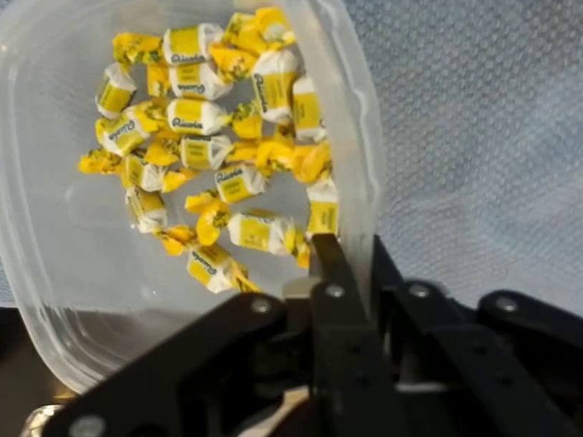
pixel (364, 414) depth estimate: 8 centimetres
pixel (239, 282) distance from lens: 24 centimetres
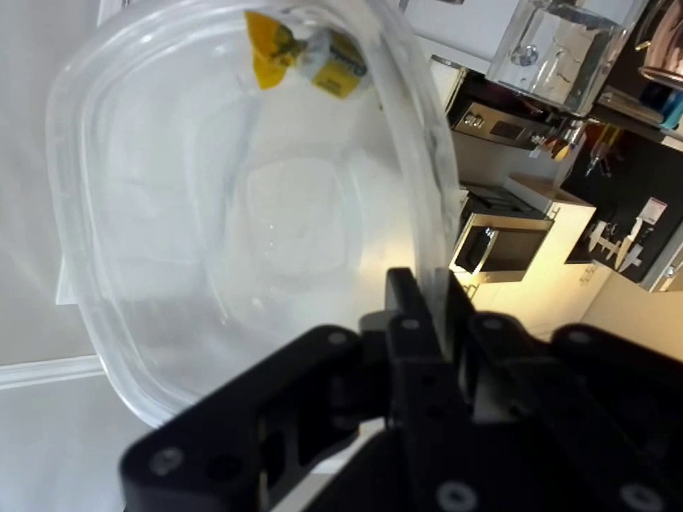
pixel (629, 247) depth estimate: 265 centimetres
pixel (234, 135) distance from lens: 23 centimetres
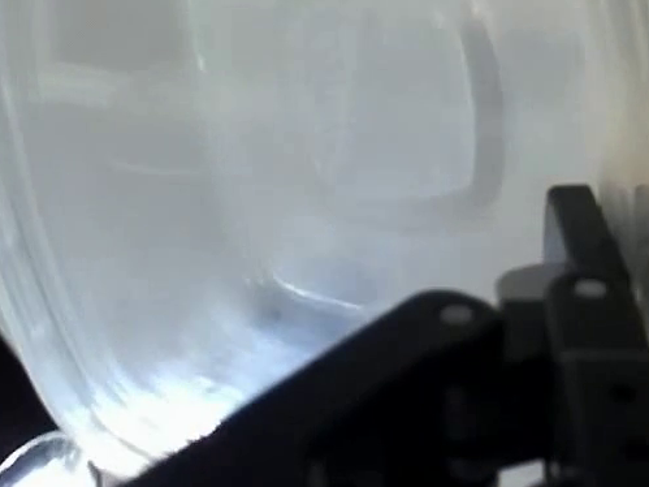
pixel (597, 296) depth estimate: 12 centimetres
pixel (311, 396) distance from lens: 11 centimetres
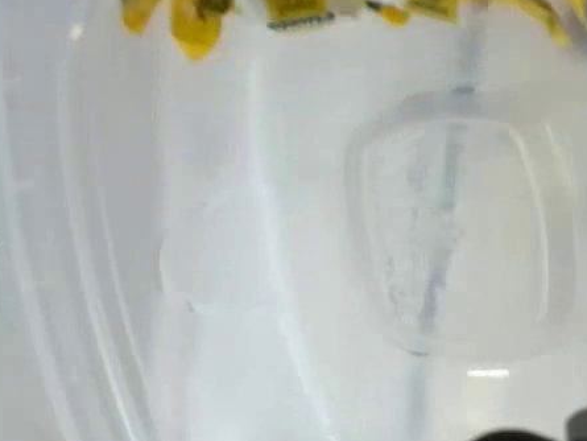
pixel (503, 413) depth estimate: 24 centimetres
pixel (488, 398) distance from lens: 24 centimetres
